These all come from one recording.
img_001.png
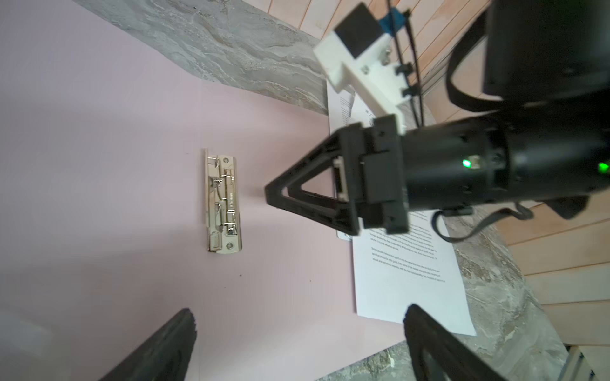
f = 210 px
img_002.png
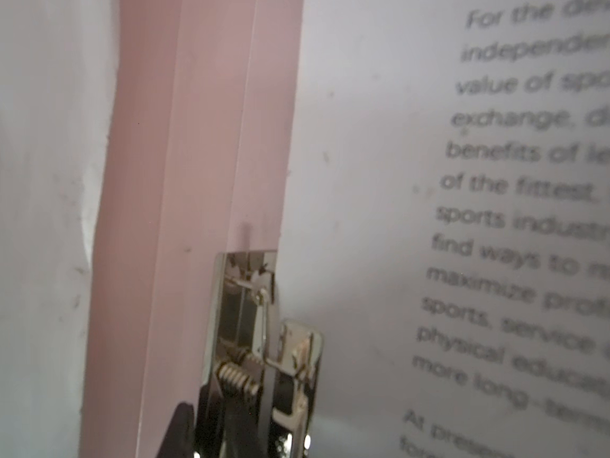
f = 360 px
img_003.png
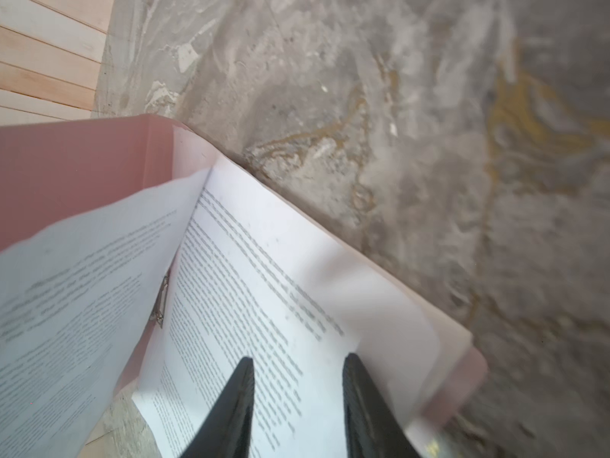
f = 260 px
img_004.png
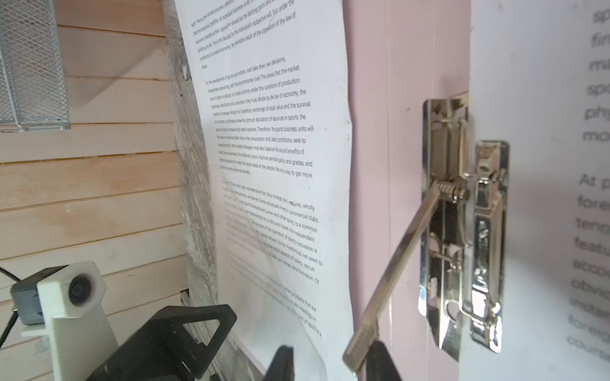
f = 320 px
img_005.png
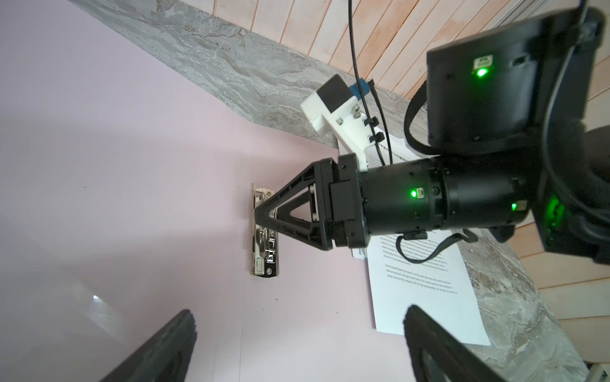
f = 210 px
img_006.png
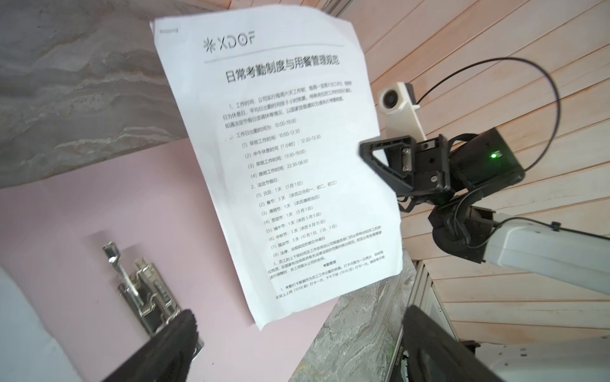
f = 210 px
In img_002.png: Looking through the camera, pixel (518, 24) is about 75 millimeters away.
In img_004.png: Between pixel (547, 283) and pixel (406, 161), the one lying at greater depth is pixel (406, 161).
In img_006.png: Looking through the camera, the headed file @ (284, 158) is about 218 millimeters away.
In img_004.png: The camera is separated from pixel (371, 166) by 150 millimeters.
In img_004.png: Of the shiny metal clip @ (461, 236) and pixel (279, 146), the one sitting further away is pixel (279, 146).
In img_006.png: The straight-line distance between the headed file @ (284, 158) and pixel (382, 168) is 114 millimeters.
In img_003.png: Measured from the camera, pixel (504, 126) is 71 millimeters away.
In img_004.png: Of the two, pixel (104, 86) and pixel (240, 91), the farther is pixel (104, 86).
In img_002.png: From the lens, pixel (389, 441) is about 83 millimeters away.
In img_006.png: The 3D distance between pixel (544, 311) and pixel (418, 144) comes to 632 millimeters.
